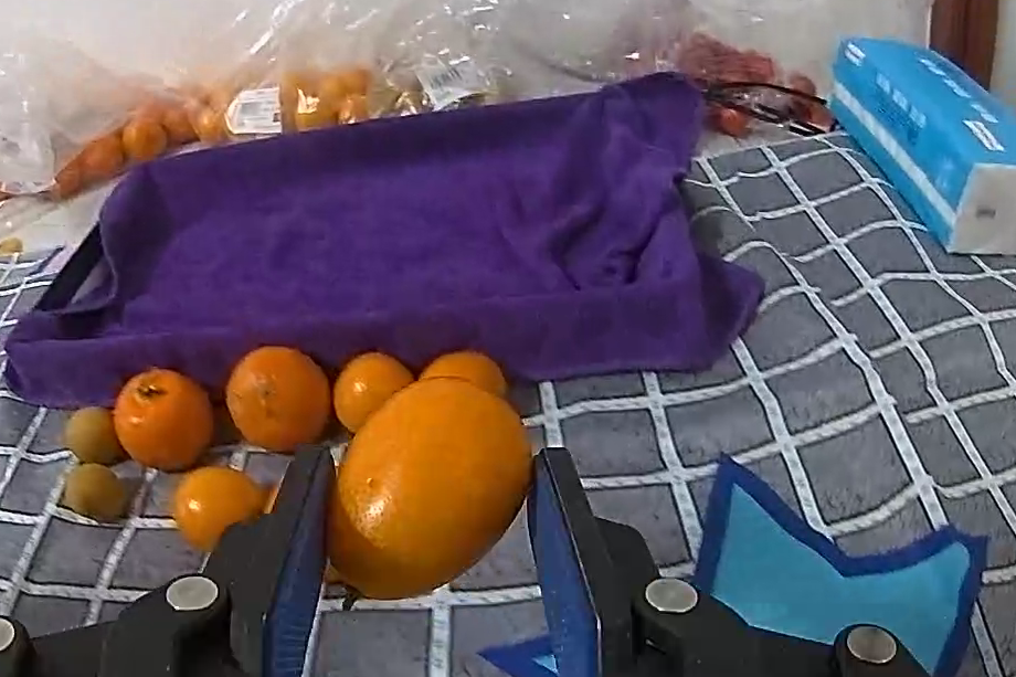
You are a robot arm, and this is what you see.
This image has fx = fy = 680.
Give your best guess for how wide the round orange fruit at (433, 476) is.
Answer:
Width-wise, the round orange fruit at (433, 476) comes in at 1.6 in.
Please report the distance between the lens and the blue tissue pack.
Answer:
The estimated depth of the blue tissue pack from the camera is 9.7 in.
How far into the scene is the purple towel at (526, 232), counting from the camera?
Answer:
The purple towel at (526, 232) lies at roughly 13.6 in from the camera.
What distance separates the small orange at (163, 421) from the camera?
Answer:
Seen from the camera, the small orange at (163, 421) lies at a depth of 10.0 in.
Taking depth into account, what's the distance between the purple towel at (526, 232) and the small orange at (163, 421)?
Answer:
distance from the purple towel at (526, 232) to the small orange at (163, 421) is roughly 7.8 in
